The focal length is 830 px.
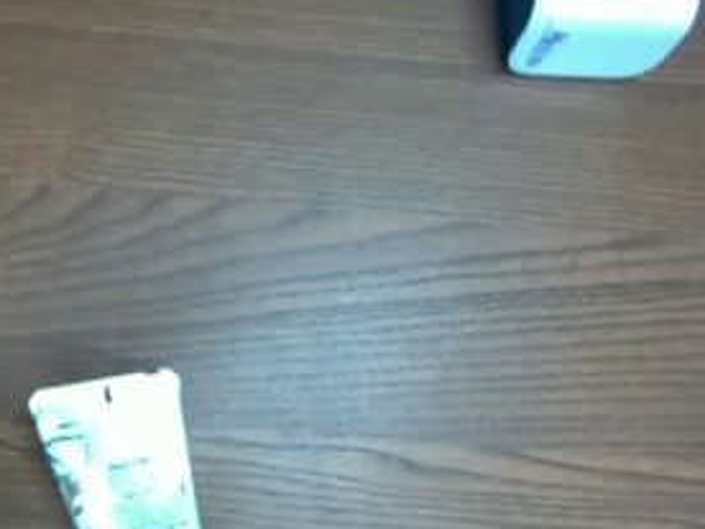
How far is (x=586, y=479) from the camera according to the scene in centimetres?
44.6

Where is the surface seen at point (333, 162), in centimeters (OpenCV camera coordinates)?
(-1.2, -5.6, 45.7)

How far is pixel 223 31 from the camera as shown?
461 mm

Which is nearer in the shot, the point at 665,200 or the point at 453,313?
the point at 453,313

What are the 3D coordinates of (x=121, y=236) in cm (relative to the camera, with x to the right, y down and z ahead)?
(-12.2, -1.5, 42.4)

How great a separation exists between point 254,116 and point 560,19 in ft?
0.551

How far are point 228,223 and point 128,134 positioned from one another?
2.86 inches

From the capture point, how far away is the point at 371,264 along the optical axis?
448 mm

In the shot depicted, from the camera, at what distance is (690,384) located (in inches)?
18.54

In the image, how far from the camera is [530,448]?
0.444 metres

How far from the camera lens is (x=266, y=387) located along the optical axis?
42.2cm

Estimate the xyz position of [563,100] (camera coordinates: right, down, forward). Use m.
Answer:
(0.120, -0.094, 0.495)

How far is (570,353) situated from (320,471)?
0.150 metres

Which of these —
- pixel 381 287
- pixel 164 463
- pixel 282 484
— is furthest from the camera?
pixel 381 287

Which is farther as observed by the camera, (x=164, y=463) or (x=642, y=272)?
(x=642, y=272)

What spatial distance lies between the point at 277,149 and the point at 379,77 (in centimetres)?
7.4

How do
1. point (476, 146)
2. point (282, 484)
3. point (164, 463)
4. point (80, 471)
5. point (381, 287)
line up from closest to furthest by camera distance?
point (80, 471)
point (164, 463)
point (282, 484)
point (381, 287)
point (476, 146)

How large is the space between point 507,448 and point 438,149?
16.5 cm

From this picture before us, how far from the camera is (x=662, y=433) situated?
461 millimetres

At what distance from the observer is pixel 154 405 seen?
39.4 centimetres

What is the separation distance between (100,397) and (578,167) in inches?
11.49

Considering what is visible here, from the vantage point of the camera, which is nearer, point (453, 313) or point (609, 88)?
point (453, 313)

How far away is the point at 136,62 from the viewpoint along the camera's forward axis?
0.446 m
